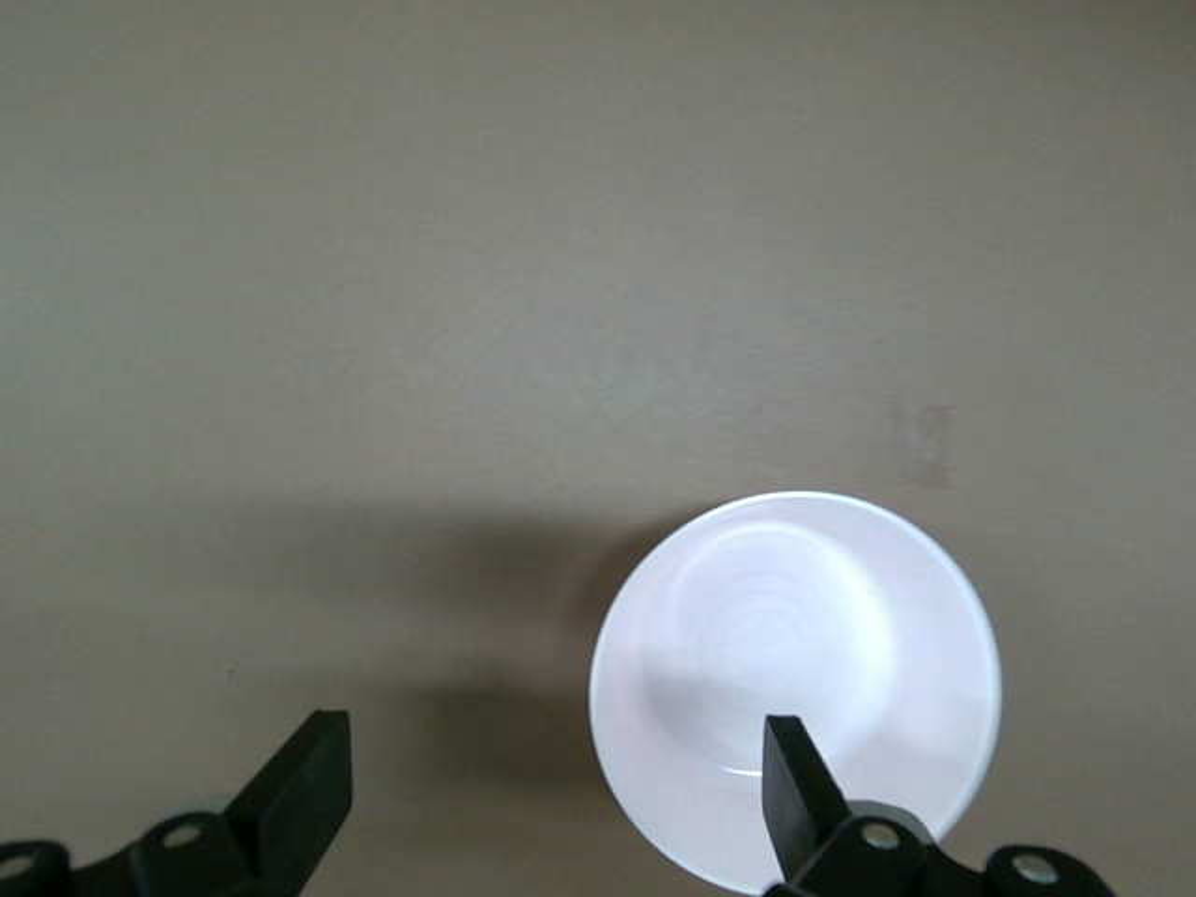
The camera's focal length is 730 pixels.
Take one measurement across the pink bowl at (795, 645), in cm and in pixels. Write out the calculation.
True span: about 12.0 cm
Opposite edges: (593, 740), (991, 626)
Apparent span = sqrt((991 - 593)^2 + (740 - 626)^2) = 414 px
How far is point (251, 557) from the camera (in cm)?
24.7
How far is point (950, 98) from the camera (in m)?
0.248
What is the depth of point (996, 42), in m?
0.247
